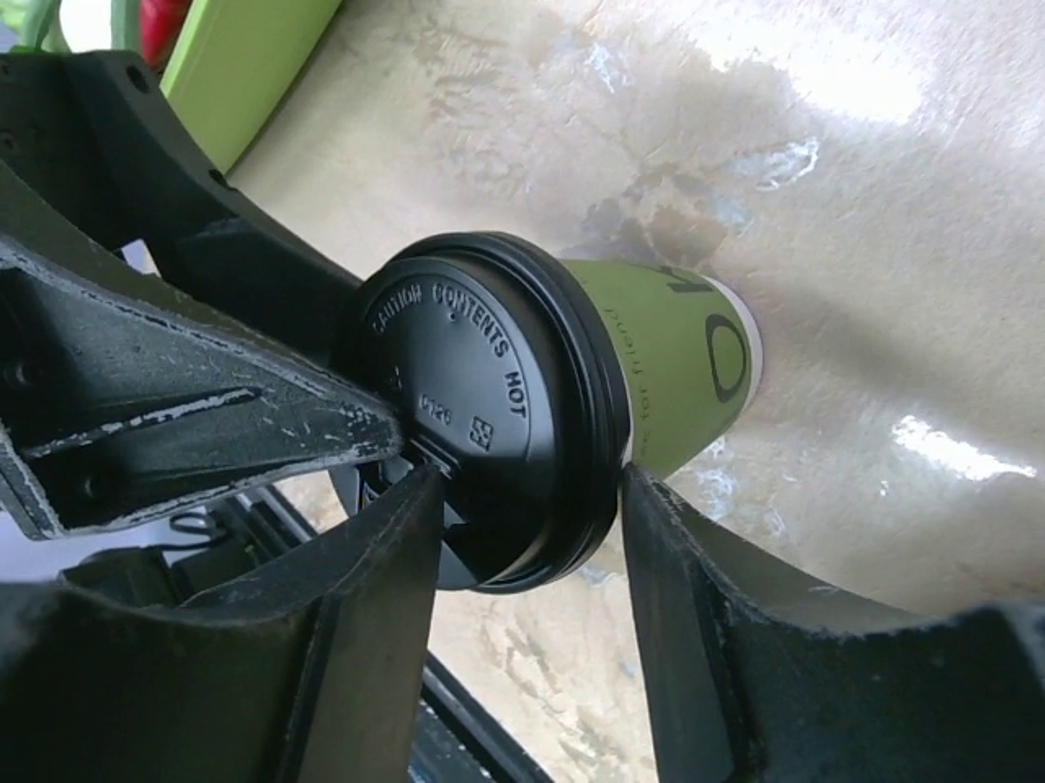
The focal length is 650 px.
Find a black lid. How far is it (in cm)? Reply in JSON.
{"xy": [474, 333], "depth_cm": 13.7}
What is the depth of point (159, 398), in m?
0.145
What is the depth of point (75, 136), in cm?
16.8
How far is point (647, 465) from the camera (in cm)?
15.5
